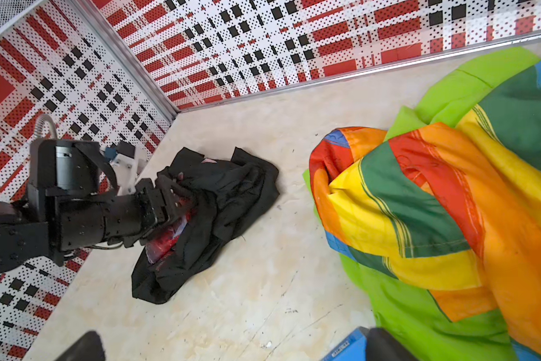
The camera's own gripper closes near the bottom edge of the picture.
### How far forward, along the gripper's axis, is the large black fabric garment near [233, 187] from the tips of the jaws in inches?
13.9 in.

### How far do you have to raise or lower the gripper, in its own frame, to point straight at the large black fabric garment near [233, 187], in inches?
Down by 4.9 in.

